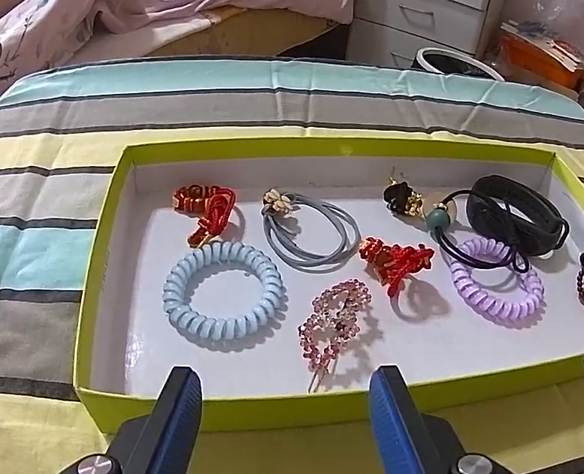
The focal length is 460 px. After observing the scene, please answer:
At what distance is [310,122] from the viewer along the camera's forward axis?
333mm

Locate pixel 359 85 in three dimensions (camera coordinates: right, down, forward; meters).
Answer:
(0.058, -0.132, 0.383)

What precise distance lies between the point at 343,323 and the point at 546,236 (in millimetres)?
133

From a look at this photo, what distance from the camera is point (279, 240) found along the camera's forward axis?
0.237 meters

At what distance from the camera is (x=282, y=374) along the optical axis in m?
0.184

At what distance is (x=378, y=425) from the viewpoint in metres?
0.105

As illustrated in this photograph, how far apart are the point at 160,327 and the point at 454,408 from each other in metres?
0.133

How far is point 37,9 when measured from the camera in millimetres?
553

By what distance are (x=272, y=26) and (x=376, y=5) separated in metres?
0.380

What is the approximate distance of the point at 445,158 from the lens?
276mm

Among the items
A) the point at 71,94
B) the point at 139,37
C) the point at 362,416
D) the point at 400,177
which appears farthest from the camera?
the point at 139,37

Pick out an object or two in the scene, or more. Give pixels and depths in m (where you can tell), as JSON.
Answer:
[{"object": "shallow lime-green tray", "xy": [244, 369], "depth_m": 0.184}, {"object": "pink rhinestone clip", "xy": [338, 319], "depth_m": 0.204}, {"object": "blue coil tie", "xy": [224, 294]}, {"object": "black band", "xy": [515, 213]}, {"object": "purple coil tie", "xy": [495, 291]}]

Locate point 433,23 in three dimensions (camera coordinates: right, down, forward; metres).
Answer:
(0.398, -0.607, 1.166)

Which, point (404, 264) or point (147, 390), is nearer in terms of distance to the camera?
point (147, 390)

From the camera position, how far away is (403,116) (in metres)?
0.353

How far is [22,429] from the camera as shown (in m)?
0.152

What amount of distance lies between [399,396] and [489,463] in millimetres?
31

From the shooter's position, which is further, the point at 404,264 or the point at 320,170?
the point at 320,170
